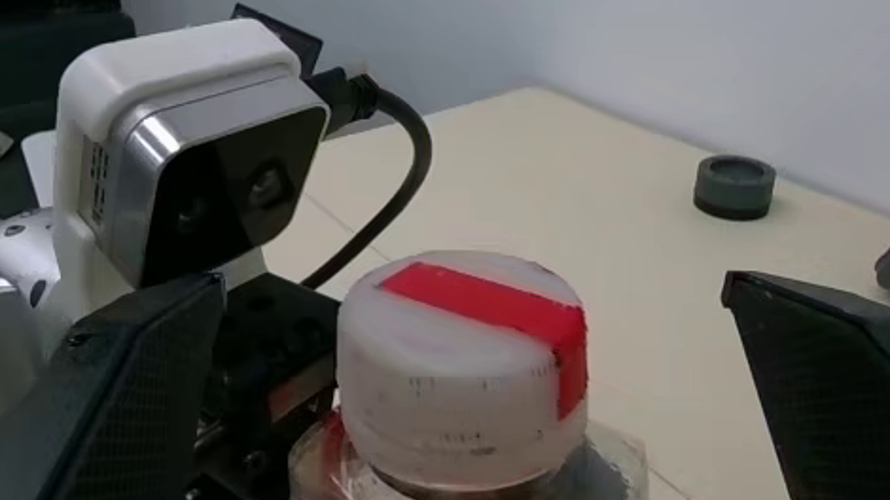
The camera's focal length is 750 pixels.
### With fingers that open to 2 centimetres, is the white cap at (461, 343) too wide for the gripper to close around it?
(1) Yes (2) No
1

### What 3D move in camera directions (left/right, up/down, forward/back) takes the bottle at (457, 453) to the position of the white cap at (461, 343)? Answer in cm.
right by 0.0 centimetres / up by 1.5 centimetres / back by 0.1 centimetres

